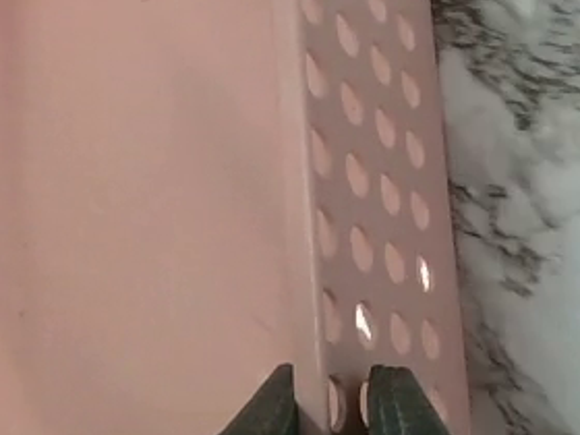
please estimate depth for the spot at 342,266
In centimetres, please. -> 14.1
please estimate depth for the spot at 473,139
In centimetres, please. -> 20.8
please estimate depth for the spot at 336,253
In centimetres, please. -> 14.1
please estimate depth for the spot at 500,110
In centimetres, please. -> 20.5
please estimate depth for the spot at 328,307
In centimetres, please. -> 13.4
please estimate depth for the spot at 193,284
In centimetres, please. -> 24.4
